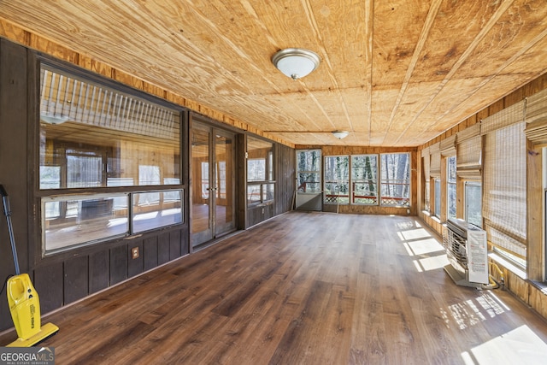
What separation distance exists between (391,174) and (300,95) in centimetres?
597

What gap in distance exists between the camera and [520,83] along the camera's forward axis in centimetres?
233

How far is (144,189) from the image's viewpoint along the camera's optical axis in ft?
9.48

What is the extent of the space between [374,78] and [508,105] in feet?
5.36

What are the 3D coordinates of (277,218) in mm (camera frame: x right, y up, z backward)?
(113, -1054, -6855)

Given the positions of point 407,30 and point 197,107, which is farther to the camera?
point 197,107

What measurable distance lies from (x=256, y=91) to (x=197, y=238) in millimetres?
2578

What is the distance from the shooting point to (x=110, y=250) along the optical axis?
2.53 metres

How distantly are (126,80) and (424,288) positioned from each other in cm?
401

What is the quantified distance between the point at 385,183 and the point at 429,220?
211cm

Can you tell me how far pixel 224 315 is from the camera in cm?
206

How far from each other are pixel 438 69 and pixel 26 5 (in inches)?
125

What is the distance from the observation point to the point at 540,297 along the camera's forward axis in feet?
6.82

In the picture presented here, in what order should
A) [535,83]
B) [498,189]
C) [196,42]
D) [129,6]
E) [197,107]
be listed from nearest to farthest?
[129,6], [196,42], [535,83], [498,189], [197,107]

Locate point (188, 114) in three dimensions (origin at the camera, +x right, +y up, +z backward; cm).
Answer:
(-129, 103, -355)

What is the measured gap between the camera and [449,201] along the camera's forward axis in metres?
4.71

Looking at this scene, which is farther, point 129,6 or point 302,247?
point 302,247

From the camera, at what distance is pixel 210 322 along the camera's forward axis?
6.43ft

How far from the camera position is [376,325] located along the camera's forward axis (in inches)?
75.8

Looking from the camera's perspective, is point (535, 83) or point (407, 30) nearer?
point (407, 30)

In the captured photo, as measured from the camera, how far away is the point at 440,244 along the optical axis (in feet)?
14.0

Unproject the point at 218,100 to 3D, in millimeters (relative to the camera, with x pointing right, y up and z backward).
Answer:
(-802, 1194, -3396)

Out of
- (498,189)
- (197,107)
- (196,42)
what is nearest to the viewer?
(196,42)
